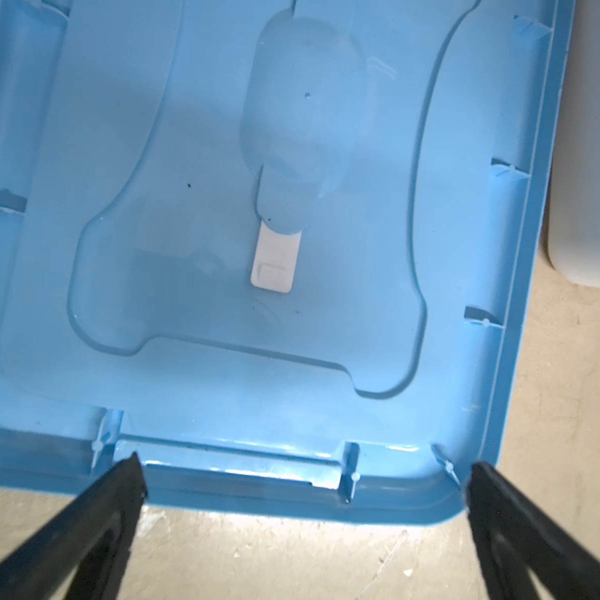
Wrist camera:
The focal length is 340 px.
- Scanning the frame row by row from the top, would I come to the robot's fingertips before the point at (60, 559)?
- Yes.
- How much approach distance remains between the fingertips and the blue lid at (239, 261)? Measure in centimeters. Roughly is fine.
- 8 centimeters.
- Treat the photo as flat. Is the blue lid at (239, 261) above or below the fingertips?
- Above.
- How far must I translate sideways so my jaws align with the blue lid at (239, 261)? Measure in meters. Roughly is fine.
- Left 0.03 meters.
